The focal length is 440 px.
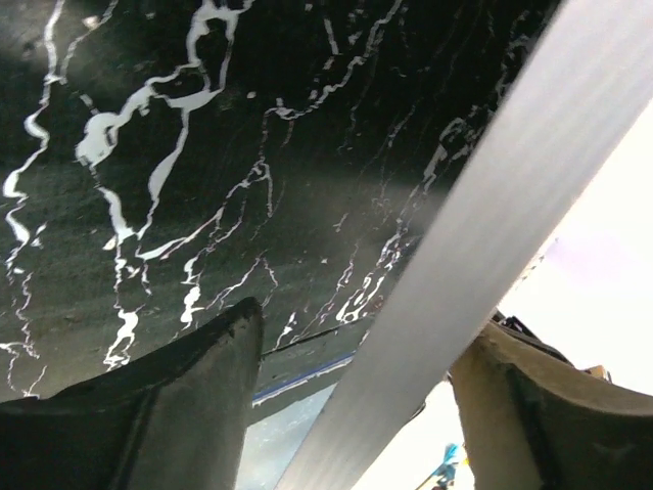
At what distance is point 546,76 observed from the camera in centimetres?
6.9

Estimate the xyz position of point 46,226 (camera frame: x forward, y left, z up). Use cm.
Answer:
(16.4, 9.9, 0.7)

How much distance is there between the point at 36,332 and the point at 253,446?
0.363 m

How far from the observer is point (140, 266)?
0.674 ft

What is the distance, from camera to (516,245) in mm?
81

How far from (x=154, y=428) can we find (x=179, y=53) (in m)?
0.122

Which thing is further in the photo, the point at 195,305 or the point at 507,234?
the point at 195,305

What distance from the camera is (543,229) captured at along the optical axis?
0.258 ft

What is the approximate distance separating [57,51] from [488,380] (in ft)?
0.470

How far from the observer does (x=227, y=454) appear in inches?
4.34

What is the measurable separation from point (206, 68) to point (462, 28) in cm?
14.2

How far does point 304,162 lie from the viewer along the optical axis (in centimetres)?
22.4

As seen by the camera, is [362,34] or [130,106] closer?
[130,106]

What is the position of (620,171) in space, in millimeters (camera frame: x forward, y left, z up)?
(722, -508, 127)

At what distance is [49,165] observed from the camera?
14.9cm

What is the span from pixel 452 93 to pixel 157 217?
0.181 meters

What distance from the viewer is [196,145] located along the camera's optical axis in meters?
0.178

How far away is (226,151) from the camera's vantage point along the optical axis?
19.0cm

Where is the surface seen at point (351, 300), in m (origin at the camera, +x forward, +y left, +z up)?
(0.389, -0.022, -0.049)

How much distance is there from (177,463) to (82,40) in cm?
11.7

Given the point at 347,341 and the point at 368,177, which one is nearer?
the point at 368,177

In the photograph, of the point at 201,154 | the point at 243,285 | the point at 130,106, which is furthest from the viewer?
the point at 243,285

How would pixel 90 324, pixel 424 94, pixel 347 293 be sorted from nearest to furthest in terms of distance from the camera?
pixel 90 324
pixel 424 94
pixel 347 293
